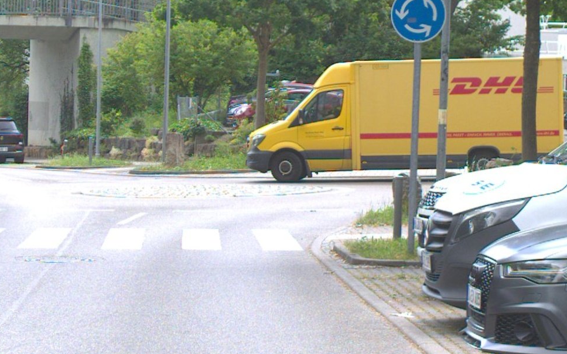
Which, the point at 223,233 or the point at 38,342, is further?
the point at 223,233

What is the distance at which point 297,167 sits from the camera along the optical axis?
44.9 meters

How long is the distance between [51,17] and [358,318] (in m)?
60.8

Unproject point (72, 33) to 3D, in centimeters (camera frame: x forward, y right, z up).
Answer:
(7746, -818, 552)

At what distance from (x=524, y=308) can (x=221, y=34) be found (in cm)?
5594

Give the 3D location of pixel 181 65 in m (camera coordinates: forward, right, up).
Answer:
(67.74, -3.45, 3.76)

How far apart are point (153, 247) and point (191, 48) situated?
1695 inches

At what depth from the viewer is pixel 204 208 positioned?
1316 inches

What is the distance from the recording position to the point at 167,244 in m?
25.4

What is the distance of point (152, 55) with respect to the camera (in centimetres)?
7254

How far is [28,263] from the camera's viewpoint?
22.2 meters

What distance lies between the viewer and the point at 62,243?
25.2 meters

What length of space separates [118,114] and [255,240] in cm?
4490

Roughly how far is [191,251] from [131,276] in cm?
364

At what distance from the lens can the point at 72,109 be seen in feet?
261

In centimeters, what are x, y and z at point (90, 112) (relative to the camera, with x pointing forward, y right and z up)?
(7771, -750, 249)

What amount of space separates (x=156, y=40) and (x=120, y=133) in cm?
415

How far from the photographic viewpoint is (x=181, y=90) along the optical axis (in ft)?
232

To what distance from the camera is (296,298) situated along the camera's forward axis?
18.2m
